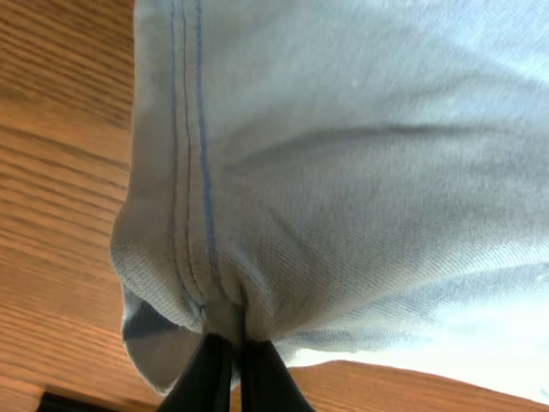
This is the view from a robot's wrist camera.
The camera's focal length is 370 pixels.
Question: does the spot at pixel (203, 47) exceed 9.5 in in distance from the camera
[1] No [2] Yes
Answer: 1

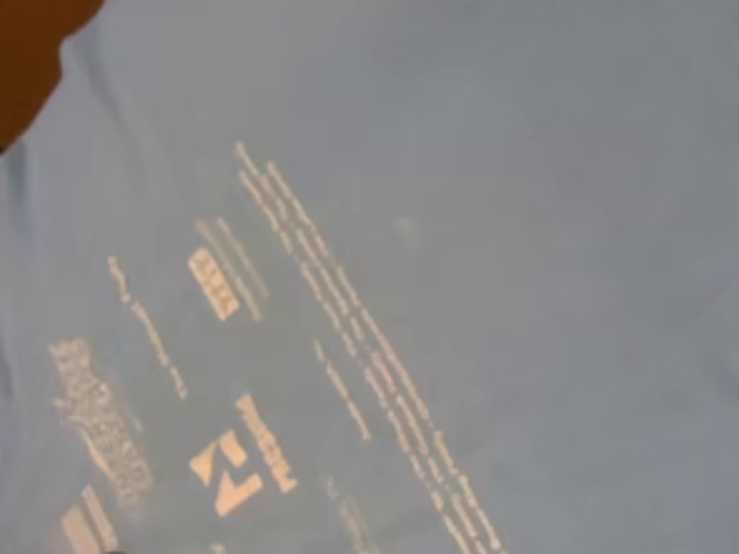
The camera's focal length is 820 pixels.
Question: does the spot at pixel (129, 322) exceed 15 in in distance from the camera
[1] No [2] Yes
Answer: 2

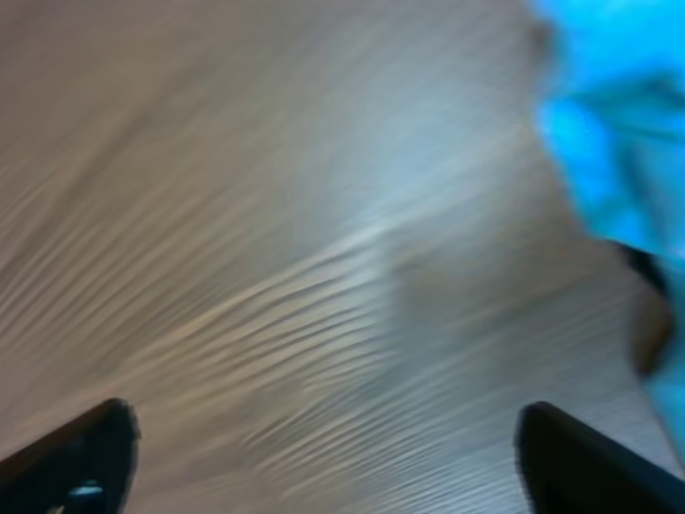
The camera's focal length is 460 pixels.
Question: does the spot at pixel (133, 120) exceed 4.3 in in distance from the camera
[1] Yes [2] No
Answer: 1

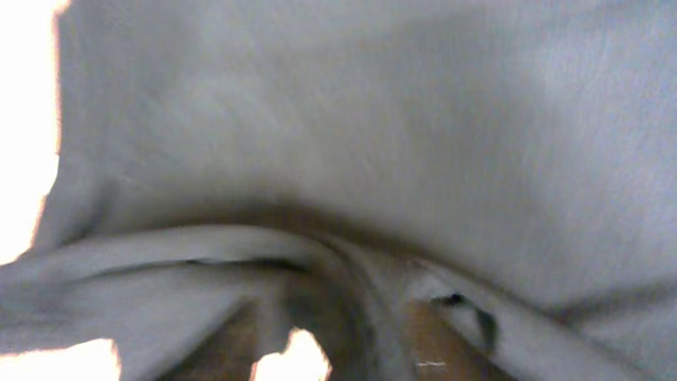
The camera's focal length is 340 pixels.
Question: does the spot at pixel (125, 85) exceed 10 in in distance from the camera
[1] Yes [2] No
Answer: 2

